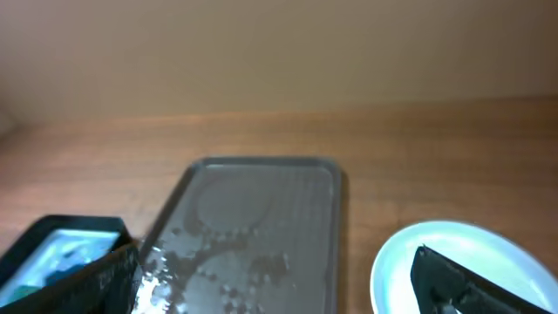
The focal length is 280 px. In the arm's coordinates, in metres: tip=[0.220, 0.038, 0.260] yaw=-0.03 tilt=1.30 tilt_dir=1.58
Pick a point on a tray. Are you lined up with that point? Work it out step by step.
Tray: pixel (239, 249)
Spot straight below the gripper: below the picture
Gap right in the picture ≈ -0.097 m
Gap up in the picture ≈ 0.175 m
Picture right, in the arm's axes = (cos(yaw), sin(yaw)) = (cos(-0.03), sin(-0.03)) = (1.000, -0.030)
Picture up, in the arm's axes = (-sin(yaw), cos(yaw)) = (0.030, 1.000)
Move = gap right * picture right + gap up * picture up = -0.097 * (1.000, -0.030) + 0.175 * (0.030, 1.000) = (-0.092, 0.178) m
Target = tip + move = (0.220, 0.038) + (-0.092, 0.178) = (0.128, 0.216) m
Distance to move = sqrt((-0.092)^2 + 0.178^2) = 0.200 m
Lined up (within 0.02 m)? 0.200 >= 0.02, so no
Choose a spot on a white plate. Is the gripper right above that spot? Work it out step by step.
White plate: pixel (473, 247)
Spot straight below the gripper: below the picture
Gap right in the picture ≈ 0.207 m
Gap up in the picture ≈ 0.142 m
Picture right, in the arm's axes = (cos(yaw), sin(yaw)) = (cos(-0.03), sin(-0.03)) = (1.000, -0.030)
Picture up, in the arm's axes = (-sin(yaw), cos(yaw)) = (0.030, 1.000)
Move = gap right * picture right + gap up * picture up = 0.207 * (1.000, -0.030) + 0.142 * (0.030, 1.000) = (0.211, 0.136) m
Target = tip + move = (0.220, 0.038) + (0.211, 0.136) = (0.431, 0.174) m
Distance to move = sqrt(0.211^2 + 0.136^2) = 0.251 m
Lined up (within 0.02 m)? 0.251 >= 0.02, so no
